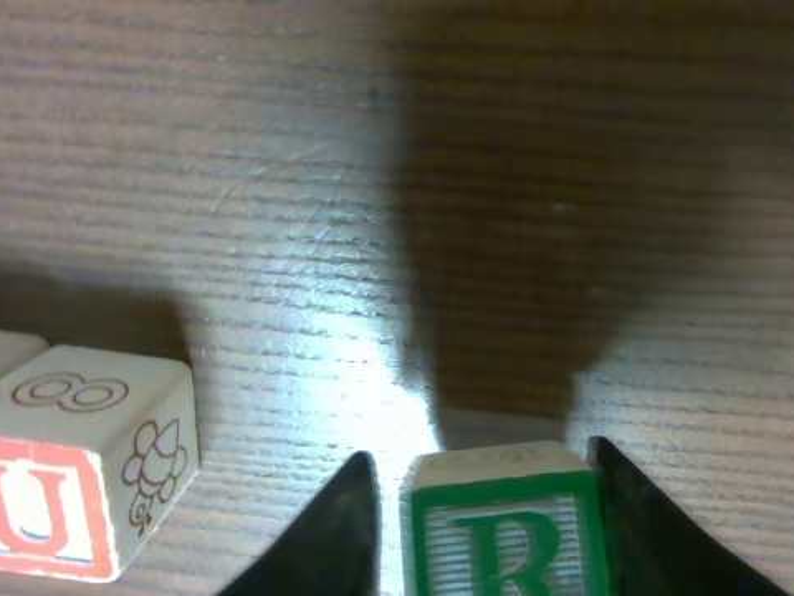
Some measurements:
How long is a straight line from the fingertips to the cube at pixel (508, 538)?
Roughly 1.7 cm.
